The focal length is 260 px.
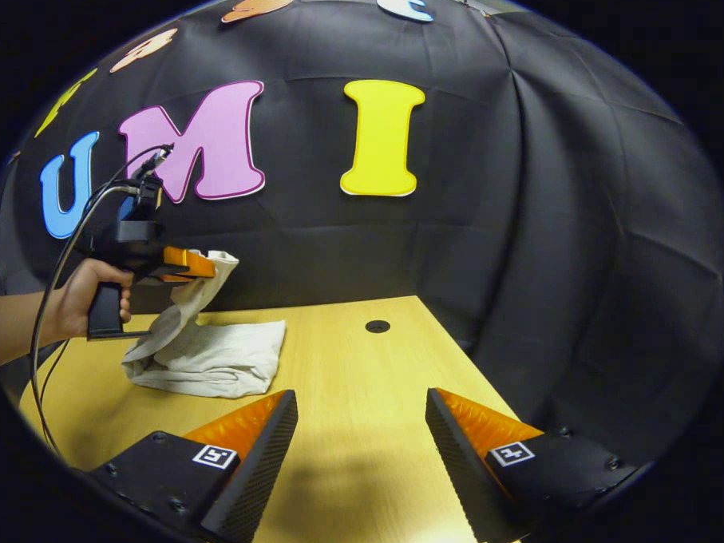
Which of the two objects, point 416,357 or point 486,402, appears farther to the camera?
point 416,357

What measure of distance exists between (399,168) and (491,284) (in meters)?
0.383

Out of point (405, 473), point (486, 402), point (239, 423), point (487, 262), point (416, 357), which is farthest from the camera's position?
point (487, 262)

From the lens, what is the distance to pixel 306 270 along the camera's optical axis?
579 mm

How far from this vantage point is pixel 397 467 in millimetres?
209

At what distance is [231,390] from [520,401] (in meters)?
0.754

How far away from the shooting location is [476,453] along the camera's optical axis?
0.068m

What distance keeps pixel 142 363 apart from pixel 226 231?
369 mm

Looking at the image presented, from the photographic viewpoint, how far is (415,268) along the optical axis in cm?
62.7

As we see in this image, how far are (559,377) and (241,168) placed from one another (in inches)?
37.88

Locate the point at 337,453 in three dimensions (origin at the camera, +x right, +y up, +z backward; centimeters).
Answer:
(-2.8, -24.8, -23.4)

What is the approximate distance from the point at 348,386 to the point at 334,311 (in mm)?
266

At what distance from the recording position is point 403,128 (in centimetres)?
44.4

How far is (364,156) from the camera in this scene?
0.463 meters

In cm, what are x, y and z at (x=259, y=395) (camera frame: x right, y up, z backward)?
(-15.8, -21.8, -33.1)

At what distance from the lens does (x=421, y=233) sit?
0.574m

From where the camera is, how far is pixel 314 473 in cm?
20.1

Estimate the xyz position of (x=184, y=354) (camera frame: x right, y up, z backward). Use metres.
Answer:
(-0.326, -0.169, -0.365)

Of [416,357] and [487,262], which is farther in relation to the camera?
[487,262]

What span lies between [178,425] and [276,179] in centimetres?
52.7

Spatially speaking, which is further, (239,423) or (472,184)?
(472,184)

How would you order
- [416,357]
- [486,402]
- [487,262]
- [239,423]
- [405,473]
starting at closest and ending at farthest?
[239,423]
[405,473]
[486,402]
[416,357]
[487,262]

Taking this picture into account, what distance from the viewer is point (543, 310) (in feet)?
1.639
